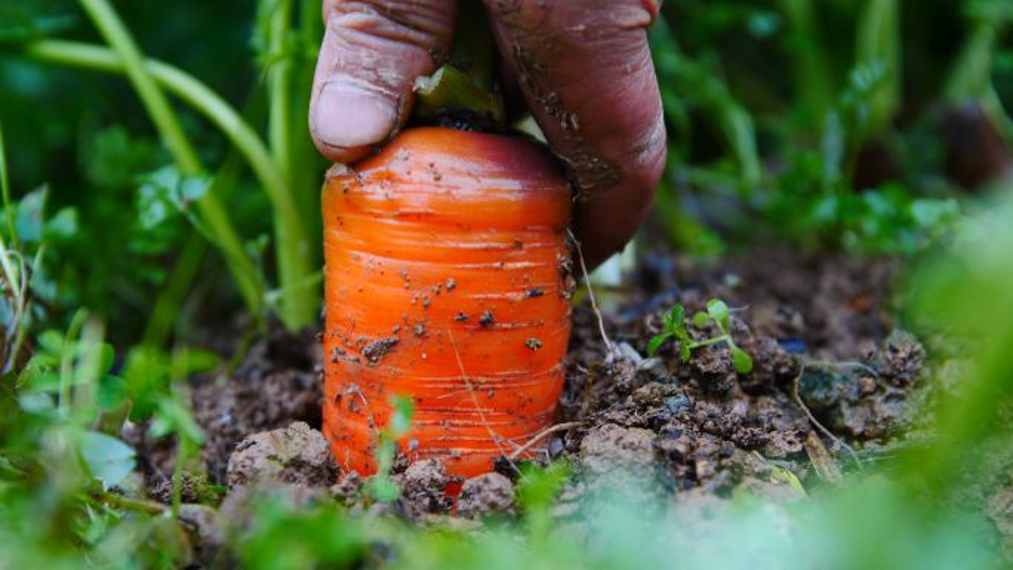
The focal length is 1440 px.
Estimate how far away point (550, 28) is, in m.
0.242
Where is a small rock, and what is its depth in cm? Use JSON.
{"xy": [283, 458], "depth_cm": 25.3}
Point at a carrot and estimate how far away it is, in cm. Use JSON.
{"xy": [445, 296], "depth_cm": 26.0}
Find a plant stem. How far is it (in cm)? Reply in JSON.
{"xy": [227, 129], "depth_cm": 33.4}
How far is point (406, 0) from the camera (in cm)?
25.5
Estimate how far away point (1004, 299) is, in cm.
18.9
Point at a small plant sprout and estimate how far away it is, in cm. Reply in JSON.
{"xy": [390, 450], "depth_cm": 23.3}
